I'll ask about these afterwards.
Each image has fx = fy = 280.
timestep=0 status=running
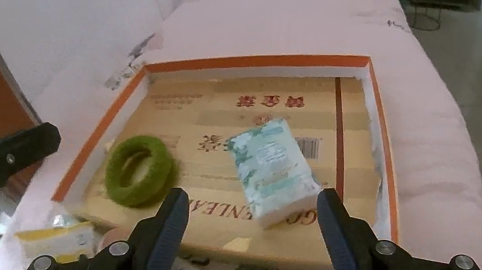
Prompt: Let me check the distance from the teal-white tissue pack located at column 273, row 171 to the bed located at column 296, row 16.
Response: Approximately 36.8 cm

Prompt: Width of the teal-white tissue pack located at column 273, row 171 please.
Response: Approximately 5.1 cm

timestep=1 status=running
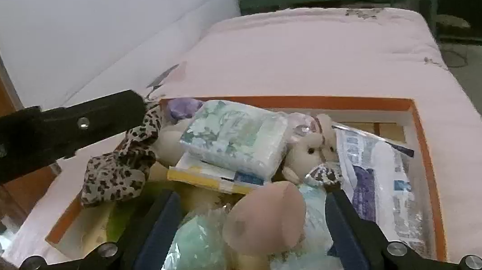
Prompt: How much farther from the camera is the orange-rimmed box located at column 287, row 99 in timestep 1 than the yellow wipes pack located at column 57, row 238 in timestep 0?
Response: 12.0 cm

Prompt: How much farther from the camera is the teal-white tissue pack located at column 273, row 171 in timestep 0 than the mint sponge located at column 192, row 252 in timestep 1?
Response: 4.8 cm

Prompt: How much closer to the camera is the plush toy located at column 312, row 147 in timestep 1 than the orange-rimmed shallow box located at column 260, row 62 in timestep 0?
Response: 12.1 cm

